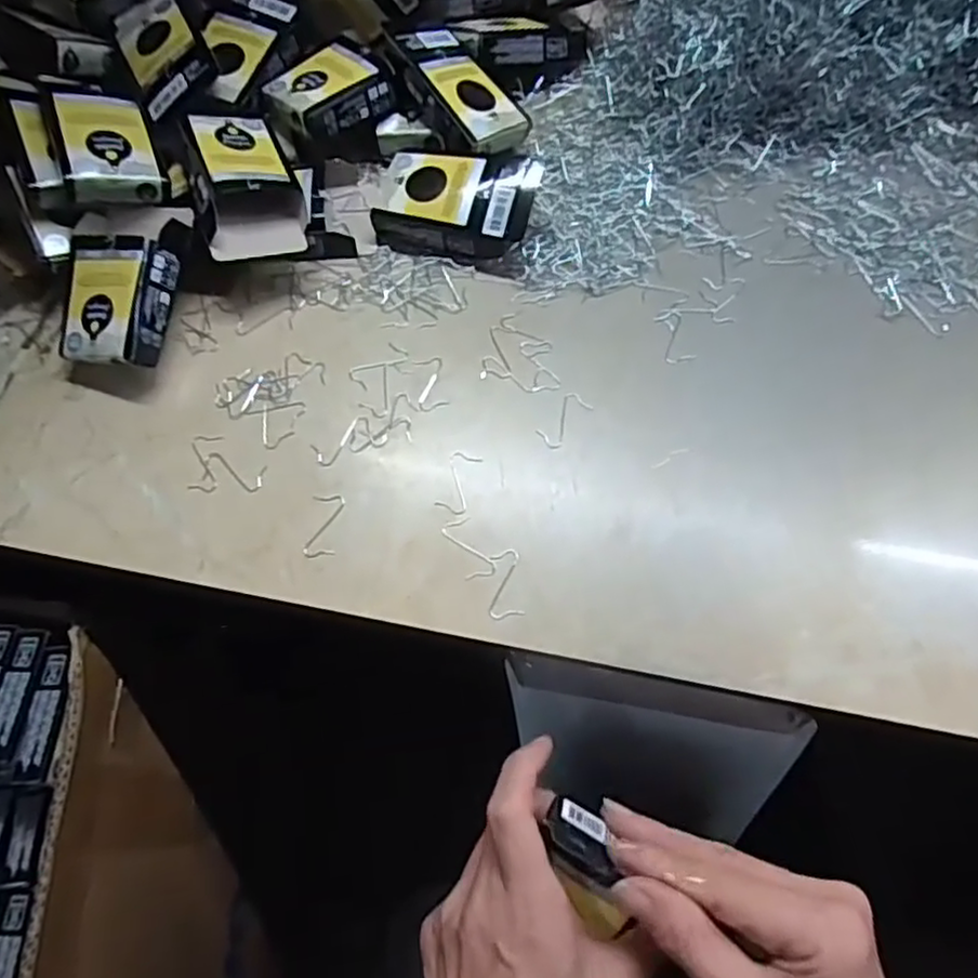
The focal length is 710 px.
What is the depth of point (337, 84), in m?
0.443
